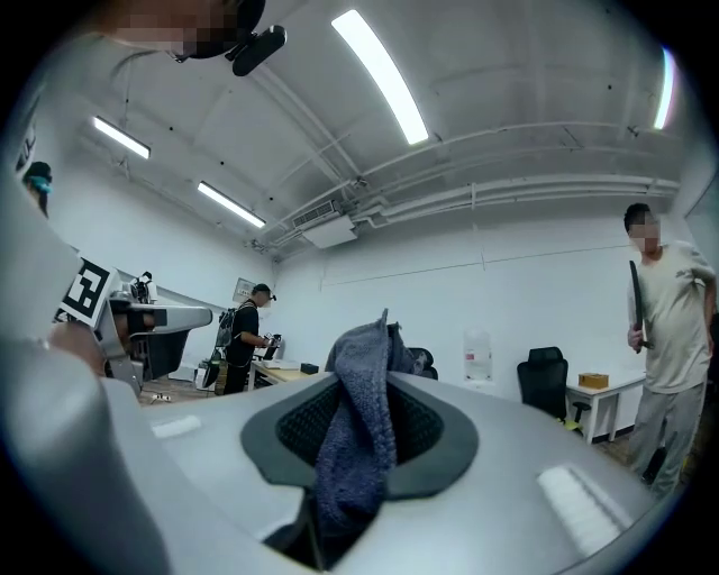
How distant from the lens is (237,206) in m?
2.107

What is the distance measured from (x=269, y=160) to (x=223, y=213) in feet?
5.448

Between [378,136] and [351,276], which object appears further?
[351,276]

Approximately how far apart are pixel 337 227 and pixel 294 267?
1823mm

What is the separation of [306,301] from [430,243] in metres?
2.457

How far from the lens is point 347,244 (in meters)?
3.169

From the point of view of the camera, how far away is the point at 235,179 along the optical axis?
2.180m

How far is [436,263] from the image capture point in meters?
2.107

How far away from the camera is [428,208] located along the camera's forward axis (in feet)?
6.206

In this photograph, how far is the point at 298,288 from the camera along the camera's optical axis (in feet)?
11.579

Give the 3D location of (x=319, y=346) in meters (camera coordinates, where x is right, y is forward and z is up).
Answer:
(-0.677, 2.684, -0.979)

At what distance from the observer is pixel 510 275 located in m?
1.543

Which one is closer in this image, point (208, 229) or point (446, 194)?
point (446, 194)

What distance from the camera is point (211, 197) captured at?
182.1cm

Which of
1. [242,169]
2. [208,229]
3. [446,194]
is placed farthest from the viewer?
[208,229]

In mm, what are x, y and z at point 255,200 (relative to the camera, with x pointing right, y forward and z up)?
(-1952, 2658, 1624)

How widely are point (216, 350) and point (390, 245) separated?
2.658 m
